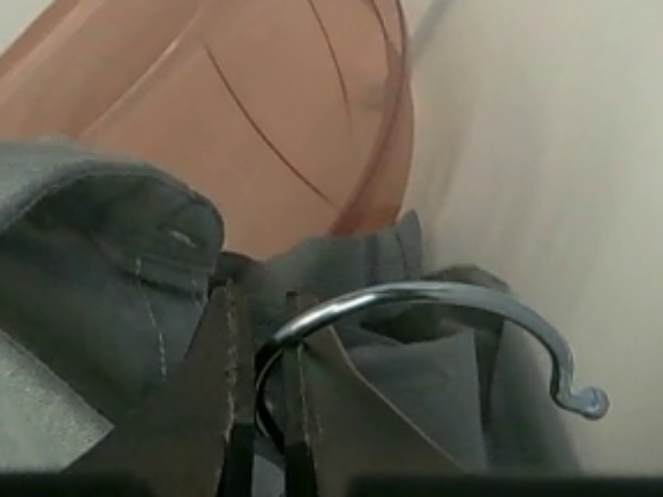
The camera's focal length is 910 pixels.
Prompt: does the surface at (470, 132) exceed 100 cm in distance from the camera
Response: Nope.

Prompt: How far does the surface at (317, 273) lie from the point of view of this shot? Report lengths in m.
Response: That's 0.483 m.

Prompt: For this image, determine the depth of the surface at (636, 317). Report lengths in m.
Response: The depth is 0.534 m.

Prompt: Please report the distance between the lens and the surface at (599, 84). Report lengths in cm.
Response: Maybe 59.2 cm.

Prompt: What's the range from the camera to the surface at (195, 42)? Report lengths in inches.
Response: The surface at (195, 42) sits about 28.6 in away.

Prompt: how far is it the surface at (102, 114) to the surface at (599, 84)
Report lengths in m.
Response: roughly 0.395 m

